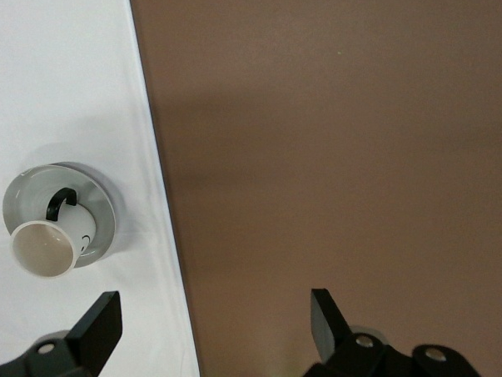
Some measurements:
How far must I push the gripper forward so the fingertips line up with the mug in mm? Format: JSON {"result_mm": 323}
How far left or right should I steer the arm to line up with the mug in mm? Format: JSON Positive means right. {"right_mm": -278}
